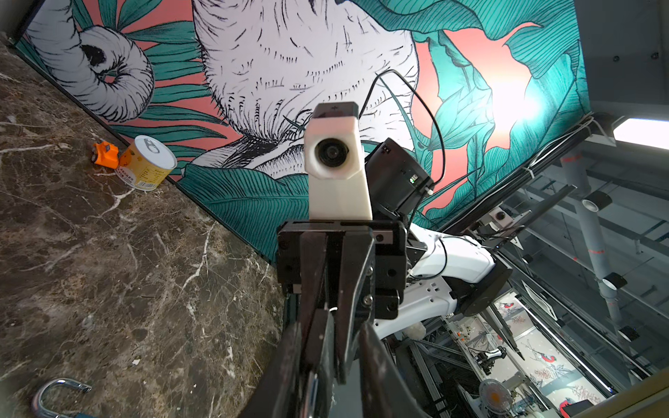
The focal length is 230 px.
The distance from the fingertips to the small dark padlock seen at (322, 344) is one centimetre.
